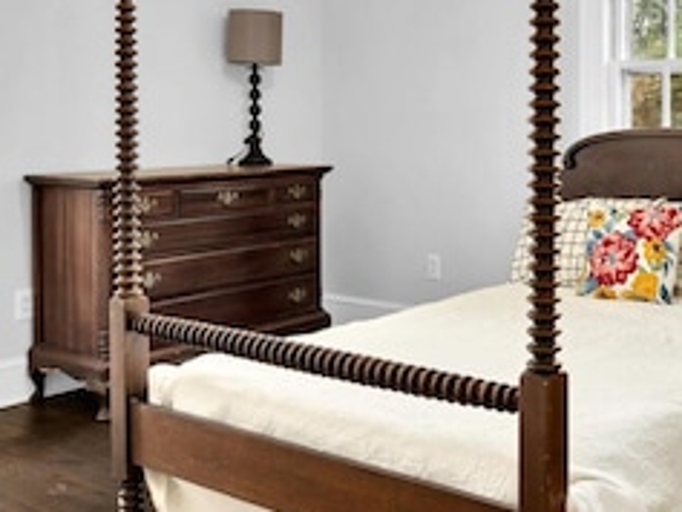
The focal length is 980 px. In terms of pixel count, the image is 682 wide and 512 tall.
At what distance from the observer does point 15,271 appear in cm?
450

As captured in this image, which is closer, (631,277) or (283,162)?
(631,277)

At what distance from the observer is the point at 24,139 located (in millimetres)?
4430

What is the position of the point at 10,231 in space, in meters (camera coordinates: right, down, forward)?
(-1.33, -0.12, 4.46)

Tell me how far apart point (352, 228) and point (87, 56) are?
5.38 ft

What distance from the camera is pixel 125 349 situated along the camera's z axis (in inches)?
118

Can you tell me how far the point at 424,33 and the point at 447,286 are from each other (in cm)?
130

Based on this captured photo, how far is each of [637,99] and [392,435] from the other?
8.27 ft

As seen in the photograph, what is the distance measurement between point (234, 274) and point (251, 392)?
75.0 inches

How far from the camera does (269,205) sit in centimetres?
468

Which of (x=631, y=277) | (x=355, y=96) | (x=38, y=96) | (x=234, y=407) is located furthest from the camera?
(x=355, y=96)

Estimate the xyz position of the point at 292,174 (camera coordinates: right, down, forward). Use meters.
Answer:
(-0.21, -0.39, 4.73)

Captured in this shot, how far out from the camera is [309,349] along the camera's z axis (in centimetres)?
245

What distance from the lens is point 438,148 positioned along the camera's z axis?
4.97 meters

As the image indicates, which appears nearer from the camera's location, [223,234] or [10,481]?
[10,481]

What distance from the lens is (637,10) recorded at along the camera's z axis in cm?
419

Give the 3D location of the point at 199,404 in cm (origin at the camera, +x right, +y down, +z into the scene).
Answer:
(-36, 39, 283)

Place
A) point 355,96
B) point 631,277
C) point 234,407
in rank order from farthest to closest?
point 355,96 > point 631,277 > point 234,407

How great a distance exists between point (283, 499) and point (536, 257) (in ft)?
3.02

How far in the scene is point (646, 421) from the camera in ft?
7.57

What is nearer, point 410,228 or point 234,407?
point 234,407

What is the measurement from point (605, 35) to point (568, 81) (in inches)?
10.9

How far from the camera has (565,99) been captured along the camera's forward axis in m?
4.37
